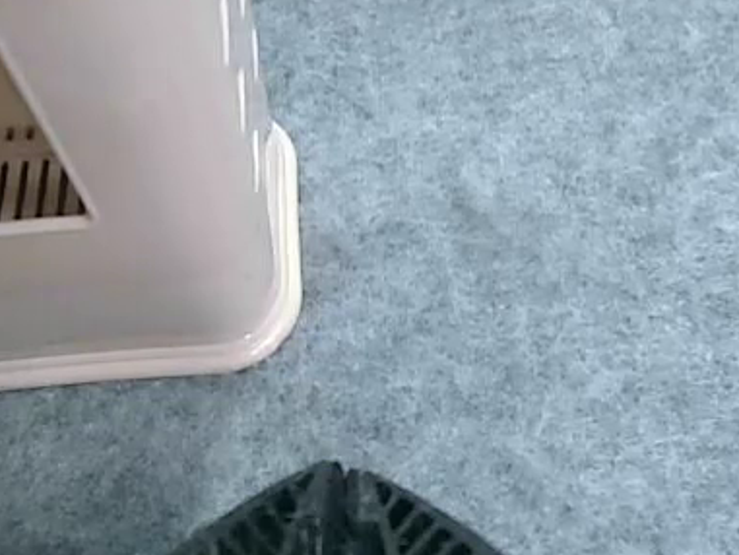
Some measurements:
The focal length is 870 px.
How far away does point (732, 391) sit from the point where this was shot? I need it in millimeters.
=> 182 millimeters
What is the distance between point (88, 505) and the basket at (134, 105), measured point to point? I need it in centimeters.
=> 9.1 centimeters
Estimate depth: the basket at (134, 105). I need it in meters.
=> 0.122 meters
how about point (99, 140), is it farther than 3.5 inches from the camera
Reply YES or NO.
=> YES
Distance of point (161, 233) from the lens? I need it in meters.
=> 0.148 meters
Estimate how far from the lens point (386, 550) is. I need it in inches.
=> 4.2 inches
